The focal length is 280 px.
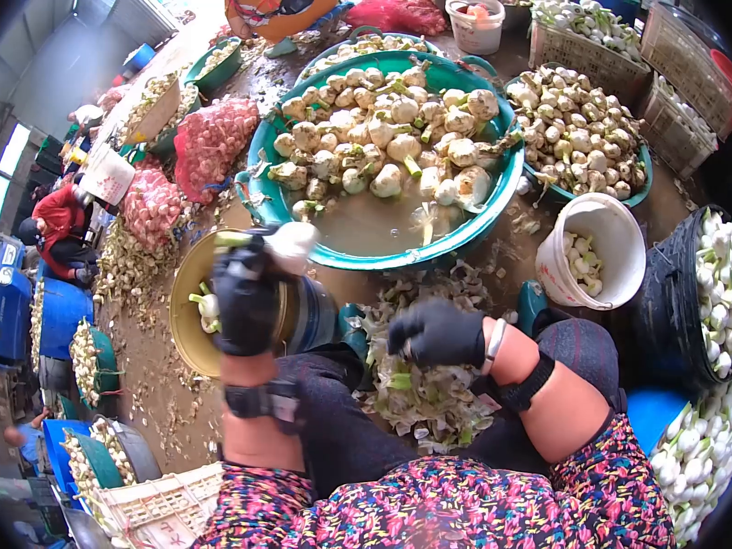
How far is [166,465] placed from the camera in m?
0.791

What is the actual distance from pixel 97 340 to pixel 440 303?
156.4cm

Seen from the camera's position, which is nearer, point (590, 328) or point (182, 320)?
point (590, 328)

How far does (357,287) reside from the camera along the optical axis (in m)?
0.823

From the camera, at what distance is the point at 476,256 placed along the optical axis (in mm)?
742

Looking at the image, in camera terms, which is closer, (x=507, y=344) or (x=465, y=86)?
(x=507, y=344)

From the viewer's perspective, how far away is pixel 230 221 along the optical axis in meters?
1.030

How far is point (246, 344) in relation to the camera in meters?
0.255

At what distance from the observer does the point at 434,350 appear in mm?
263

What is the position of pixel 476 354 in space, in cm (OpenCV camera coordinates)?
(10.5, 7.6, 24.7)

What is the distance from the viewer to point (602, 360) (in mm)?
232

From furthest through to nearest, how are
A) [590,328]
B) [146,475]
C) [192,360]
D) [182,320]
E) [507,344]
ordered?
[146,475] → [182,320] → [192,360] → [590,328] → [507,344]

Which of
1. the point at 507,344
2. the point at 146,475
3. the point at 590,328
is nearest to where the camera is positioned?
the point at 507,344

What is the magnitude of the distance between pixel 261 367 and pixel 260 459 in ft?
0.380

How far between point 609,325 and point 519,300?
29.1 centimetres

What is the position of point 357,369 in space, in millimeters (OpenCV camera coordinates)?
(-18, 199, 565)

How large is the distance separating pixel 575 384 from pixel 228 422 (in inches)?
14.57

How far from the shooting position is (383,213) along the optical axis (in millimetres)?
491

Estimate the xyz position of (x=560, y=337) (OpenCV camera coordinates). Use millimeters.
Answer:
(252, 81, 294)

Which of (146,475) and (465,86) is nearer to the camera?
(465,86)

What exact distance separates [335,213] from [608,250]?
70.1cm

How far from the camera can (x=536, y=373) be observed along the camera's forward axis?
22.3 centimetres

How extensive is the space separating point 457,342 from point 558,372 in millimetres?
115
